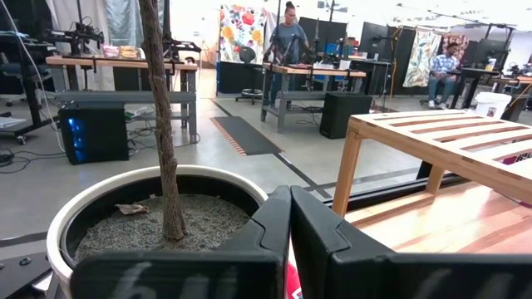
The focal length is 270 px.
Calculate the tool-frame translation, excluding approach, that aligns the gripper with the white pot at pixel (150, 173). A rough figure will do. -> It's 14 centimetres left and 7 centimetres down.
